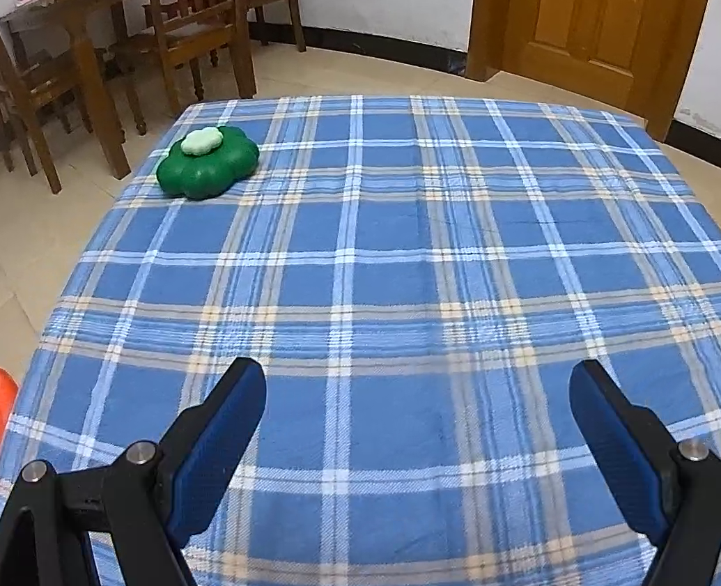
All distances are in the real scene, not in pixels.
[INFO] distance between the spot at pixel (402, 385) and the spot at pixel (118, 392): 17 centimeters
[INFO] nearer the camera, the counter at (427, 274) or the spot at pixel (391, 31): The counter at (427, 274)
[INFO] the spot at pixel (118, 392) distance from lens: 23 centimeters
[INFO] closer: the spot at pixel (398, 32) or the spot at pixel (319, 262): The spot at pixel (319, 262)
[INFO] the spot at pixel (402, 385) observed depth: 23 centimeters
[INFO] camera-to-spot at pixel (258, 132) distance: 42 centimeters
